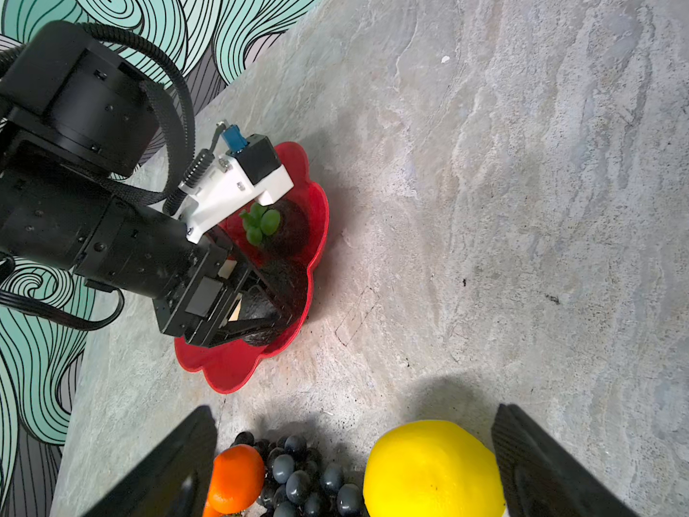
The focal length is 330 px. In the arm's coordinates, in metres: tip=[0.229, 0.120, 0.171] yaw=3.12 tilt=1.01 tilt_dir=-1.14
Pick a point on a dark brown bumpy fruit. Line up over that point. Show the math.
Dark brown bumpy fruit: pixel (263, 310)
Spot straight below the gripper: (489, 400)
Offset right in the picture ≈ -0.158 m
Offset up in the picture ≈ 0.064 m
Picture right, in the arm's axes = (cos(yaw), sin(yaw)) = (cos(3.12), sin(3.12)) = (-1.000, 0.022)
Picture up, in the arm's axes = (-sin(yaw), cos(yaw)) = (-0.022, -1.000)
Move = offset right × picture right + offset up × picture up = -0.158 × (-1.000, 0.022) + 0.064 × (-0.022, -1.000) = (0.157, -0.067) m
Target = tip + move = (0.229, 0.120) + (0.157, -0.067) = (0.386, 0.053) m
Length of the move = √(0.157² + (-0.067)²) = 0.171 m
Lined up already (within 0.02 m)? 0.171 ≥ 0.02, so no
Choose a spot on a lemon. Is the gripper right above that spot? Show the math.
Lemon: pixel (431, 478)
Spot straight below the gripper: (489, 400)
Offset right in the picture ≈ -0.022 m
Offset up in the picture ≈ -0.034 m
Picture right, in the arm's axes = (cos(yaw), sin(yaw)) = (cos(3.12), sin(3.12)) = (-1.000, 0.022)
Picture up, in the arm's axes = (-sin(yaw), cos(yaw)) = (-0.022, -1.000)
Move = offset right × picture right + offset up × picture up = -0.022 × (-1.000, 0.022) + (-0.034) × (-0.022, -1.000) = (0.023, 0.034) m
Target = tip + move = (0.229, 0.120) + (0.023, 0.034) = (0.252, 0.154) m
Length of the move = √(0.023² + 0.034²) = 0.041 m
Lined up (within 0.02 m)? 0.041 ≥ 0.02, so no
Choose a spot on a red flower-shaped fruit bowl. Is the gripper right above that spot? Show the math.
Red flower-shaped fruit bowl: pixel (237, 368)
Spot straight below the gripper: (489, 400)
Offset right in the picture ≈ -0.225 m
Offset up in the picture ≈ 0.023 m
Picture right, in the arm's axes = (cos(yaw), sin(yaw)) = (cos(3.12), sin(3.12)) = (-1.000, 0.022)
Picture up, in the arm's axes = (-sin(yaw), cos(yaw)) = (-0.022, -1.000)
Move = offset right × picture right + offset up × picture up = -0.225 × (-1.000, 0.022) + 0.023 × (-0.022, -1.000) = (0.224, -0.028) m
Target = tip + move = (0.229, 0.120) + (0.224, -0.028) = (0.453, 0.092) m
Length of the move = √(0.224² + (-0.028)²) = 0.226 m
Lined up (within 0.02 m)? 0.226 ≥ 0.02, so no
